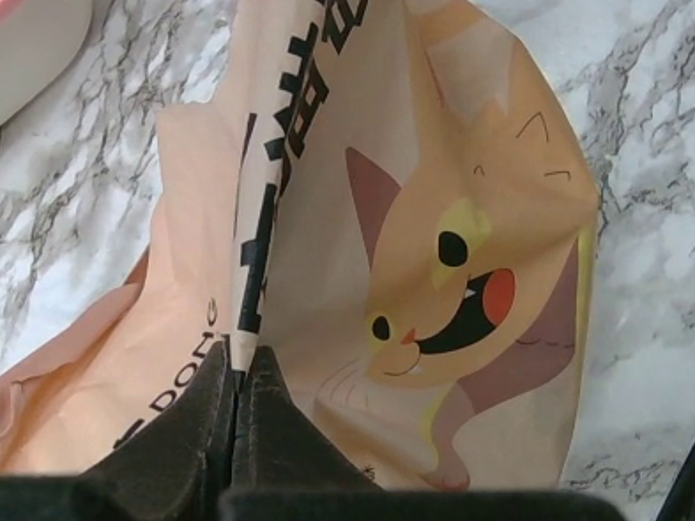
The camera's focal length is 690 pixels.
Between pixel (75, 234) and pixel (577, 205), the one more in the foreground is pixel (577, 205).
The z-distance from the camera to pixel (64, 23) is thirty-four centimetres.
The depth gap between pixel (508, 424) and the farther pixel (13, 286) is fifteen centimetres.
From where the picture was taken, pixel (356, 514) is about three centimetres away.
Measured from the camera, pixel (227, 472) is eight centimetres away.
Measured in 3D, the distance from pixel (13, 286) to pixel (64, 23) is fourteen centimetres.
